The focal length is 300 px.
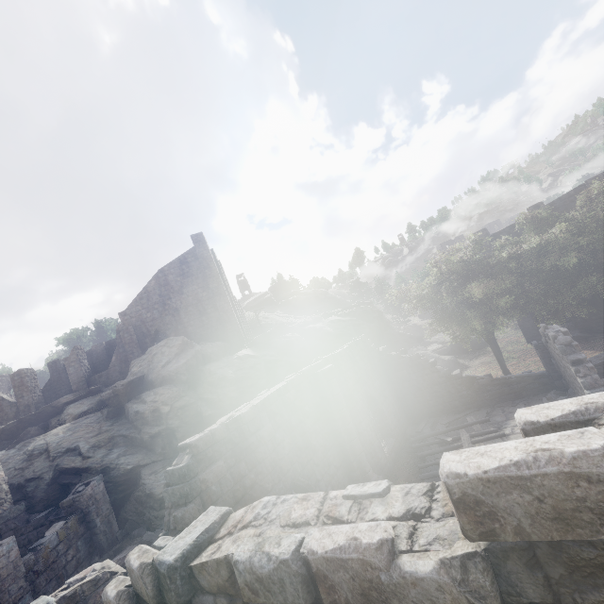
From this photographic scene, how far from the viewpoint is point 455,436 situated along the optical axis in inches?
608

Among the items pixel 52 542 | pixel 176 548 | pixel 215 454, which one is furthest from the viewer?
pixel 52 542

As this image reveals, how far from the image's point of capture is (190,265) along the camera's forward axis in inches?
1223

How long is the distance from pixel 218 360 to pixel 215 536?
22.3m

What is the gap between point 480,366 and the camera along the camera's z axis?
2905 centimetres

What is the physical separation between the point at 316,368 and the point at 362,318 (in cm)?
2054

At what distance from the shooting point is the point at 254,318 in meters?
56.1

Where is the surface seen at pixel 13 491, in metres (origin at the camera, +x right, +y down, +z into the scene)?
(-17.30, 11.36, 18.12)

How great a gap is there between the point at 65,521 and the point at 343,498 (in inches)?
707

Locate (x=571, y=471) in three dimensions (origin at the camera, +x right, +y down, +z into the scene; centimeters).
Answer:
(122, 76, 136)

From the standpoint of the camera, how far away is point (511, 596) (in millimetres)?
1646

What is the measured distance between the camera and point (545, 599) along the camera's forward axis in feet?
5.15

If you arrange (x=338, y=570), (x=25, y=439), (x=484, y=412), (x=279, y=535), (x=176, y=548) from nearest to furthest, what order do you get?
(x=338, y=570)
(x=279, y=535)
(x=176, y=548)
(x=484, y=412)
(x=25, y=439)

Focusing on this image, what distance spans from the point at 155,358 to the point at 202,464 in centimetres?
1968

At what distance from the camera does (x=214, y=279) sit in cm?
3086

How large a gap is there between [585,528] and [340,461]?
1239 centimetres

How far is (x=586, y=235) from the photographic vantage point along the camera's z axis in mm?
18953

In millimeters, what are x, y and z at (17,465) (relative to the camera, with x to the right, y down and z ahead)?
(-18167, 10454, 19281)

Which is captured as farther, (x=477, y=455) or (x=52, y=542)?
(x=52, y=542)

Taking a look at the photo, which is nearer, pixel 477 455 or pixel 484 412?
pixel 477 455

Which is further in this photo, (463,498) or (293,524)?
(293,524)

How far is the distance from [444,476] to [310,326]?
28.0 m

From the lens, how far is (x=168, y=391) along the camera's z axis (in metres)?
21.1
